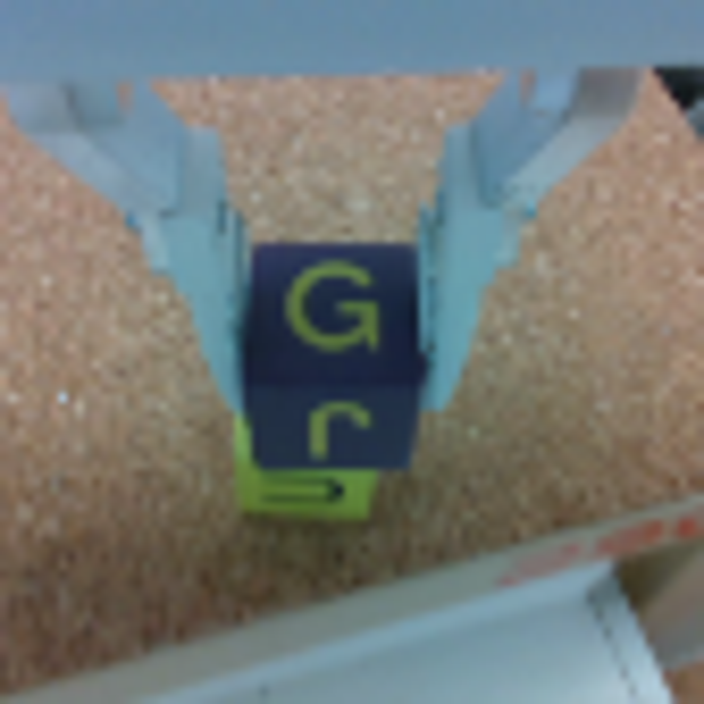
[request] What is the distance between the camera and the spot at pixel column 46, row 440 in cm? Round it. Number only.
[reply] 25
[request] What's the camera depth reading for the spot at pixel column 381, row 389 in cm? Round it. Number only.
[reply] 18
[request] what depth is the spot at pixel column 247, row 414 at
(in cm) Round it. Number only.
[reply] 19
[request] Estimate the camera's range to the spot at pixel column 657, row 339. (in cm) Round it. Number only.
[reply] 28
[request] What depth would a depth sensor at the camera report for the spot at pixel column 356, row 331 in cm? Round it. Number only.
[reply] 19
